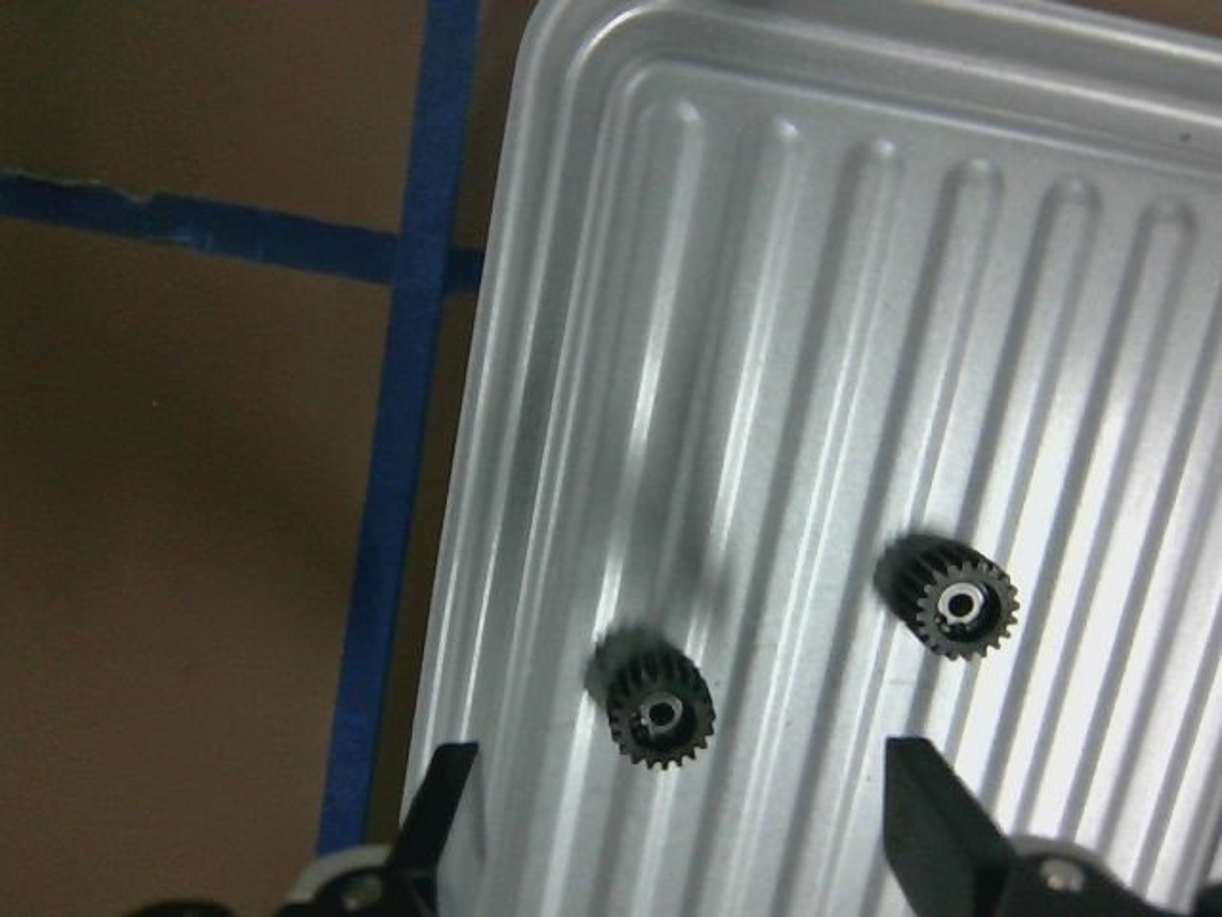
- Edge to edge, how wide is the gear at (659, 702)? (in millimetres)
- About 21 mm, judging by the image.
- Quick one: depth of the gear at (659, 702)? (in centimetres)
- That's 18.0 cm.
